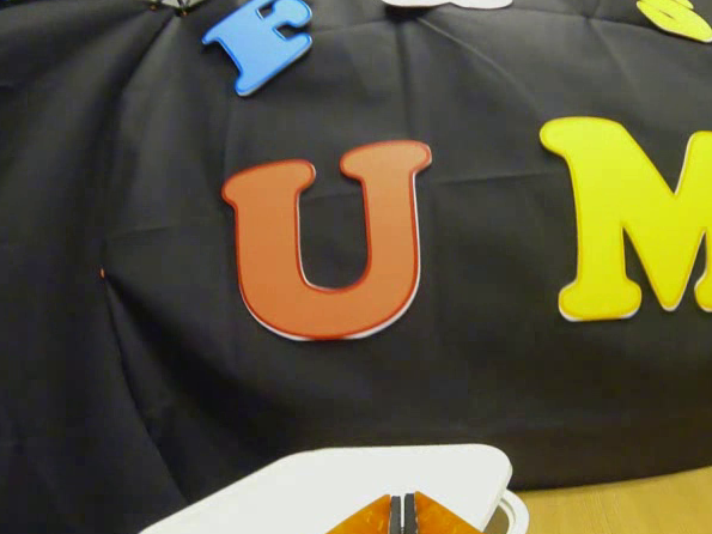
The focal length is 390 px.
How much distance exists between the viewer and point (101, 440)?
0.521 metres

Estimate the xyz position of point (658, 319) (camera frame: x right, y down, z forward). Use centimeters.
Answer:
(38.6, 5.6, 37.6)

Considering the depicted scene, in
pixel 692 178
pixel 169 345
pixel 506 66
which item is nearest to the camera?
pixel 692 178

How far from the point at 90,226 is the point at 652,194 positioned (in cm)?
90.9

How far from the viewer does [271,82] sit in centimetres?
58.4

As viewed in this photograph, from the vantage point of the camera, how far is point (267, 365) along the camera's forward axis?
51.6cm

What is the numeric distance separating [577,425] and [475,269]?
0.904 feet

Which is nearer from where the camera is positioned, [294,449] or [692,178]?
[692,178]

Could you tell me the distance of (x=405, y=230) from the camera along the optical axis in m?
0.485

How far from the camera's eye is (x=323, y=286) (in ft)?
1.640

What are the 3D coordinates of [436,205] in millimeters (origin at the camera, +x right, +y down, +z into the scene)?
(100, -92, 479)

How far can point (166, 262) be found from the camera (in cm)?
57.0

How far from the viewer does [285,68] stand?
583mm

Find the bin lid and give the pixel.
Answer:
(267, 505)

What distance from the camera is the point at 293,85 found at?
0.570 metres

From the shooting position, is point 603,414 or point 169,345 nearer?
point 603,414

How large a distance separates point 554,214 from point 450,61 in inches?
12.55

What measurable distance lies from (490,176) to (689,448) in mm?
553
